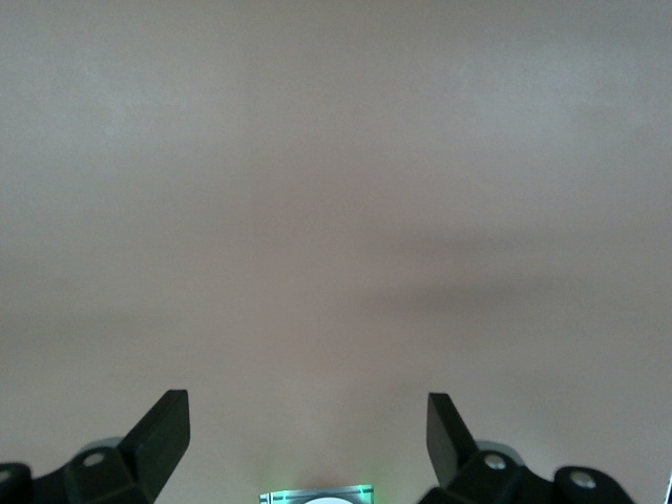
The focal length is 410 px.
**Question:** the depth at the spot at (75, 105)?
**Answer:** about 51.7 cm

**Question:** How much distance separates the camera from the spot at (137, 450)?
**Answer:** about 11.3 cm

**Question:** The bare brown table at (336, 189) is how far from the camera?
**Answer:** about 57.3 cm

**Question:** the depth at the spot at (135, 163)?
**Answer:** about 54.0 cm

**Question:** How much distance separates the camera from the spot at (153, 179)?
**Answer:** about 54.7 cm

